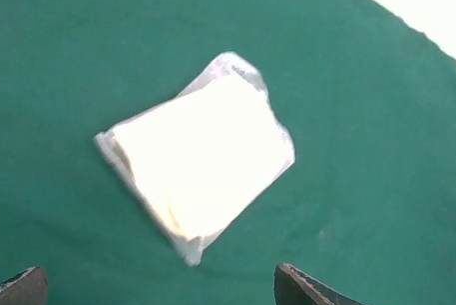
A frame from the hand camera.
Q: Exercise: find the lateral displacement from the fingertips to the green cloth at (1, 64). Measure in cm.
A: Should be 8.8 cm left.
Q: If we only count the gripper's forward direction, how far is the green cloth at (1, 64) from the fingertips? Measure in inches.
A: 4.6 in or so.
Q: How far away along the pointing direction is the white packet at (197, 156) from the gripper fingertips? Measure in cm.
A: It's 10.4 cm.
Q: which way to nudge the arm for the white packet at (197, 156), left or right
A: The white packet at (197, 156)? right.
